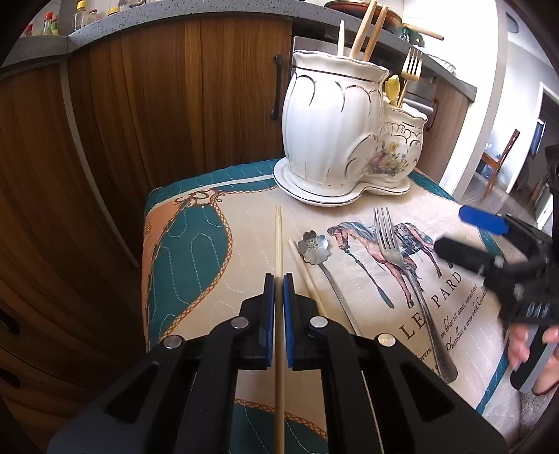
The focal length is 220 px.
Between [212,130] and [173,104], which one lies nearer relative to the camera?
[173,104]

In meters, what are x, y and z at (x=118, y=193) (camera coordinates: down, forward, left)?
(-0.083, 0.396, 0.366)

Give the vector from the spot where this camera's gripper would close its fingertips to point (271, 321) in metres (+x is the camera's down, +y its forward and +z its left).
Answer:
(0.002, -0.051, 0.002)

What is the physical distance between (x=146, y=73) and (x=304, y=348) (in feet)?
1.49

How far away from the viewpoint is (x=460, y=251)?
0.314ft

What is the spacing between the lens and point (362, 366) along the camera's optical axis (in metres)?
0.06

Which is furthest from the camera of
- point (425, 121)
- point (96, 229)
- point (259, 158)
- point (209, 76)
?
point (259, 158)

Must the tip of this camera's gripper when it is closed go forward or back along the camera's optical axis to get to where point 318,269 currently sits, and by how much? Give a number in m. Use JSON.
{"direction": "forward", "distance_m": 0.038}

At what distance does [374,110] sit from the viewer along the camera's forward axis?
140 millimetres

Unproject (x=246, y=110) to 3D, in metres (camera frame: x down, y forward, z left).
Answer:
(-0.250, 0.402, 0.063)

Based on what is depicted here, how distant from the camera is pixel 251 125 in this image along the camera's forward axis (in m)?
0.43

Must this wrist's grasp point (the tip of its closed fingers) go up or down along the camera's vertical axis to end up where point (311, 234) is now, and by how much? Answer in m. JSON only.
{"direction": "up", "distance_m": 0.030}

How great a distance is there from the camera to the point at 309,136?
0.16m

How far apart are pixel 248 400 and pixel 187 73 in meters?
0.46

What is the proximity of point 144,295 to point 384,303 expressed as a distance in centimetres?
19.0

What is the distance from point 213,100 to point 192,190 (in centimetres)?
25.6

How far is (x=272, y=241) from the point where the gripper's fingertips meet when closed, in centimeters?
6.0

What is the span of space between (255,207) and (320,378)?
0.16 m

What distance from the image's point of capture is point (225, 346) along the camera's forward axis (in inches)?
2.48

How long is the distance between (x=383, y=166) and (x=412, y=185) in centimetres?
12.2

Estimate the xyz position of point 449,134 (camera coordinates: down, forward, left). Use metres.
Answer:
(-0.463, 0.716, -0.845)

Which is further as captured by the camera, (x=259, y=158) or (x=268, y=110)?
(x=259, y=158)

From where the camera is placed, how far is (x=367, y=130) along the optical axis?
150 mm

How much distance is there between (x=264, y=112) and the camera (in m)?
0.42

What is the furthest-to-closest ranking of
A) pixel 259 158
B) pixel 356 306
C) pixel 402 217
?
pixel 259 158
pixel 402 217
pixel 356 306

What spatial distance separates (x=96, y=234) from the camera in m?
0.34

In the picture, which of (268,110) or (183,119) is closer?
(183,119)
